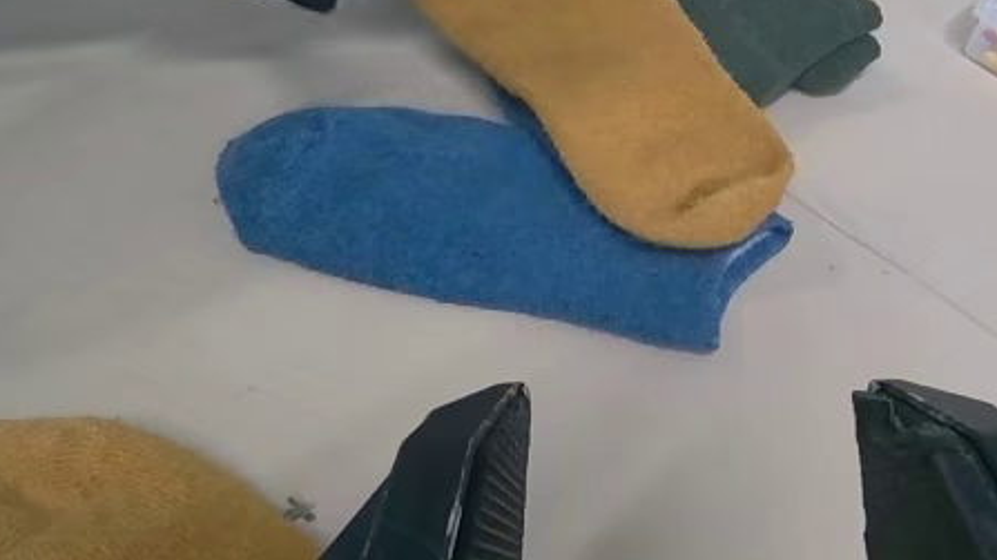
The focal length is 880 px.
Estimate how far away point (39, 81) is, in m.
0.252
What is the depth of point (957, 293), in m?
0.313
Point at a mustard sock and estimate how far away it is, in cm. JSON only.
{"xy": [569, 16], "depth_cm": 30.7}
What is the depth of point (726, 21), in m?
0.351
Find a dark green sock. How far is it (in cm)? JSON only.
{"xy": [783, 39], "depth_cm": 35.8}
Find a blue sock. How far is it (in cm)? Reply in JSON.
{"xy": [456, 208], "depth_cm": 25.3}
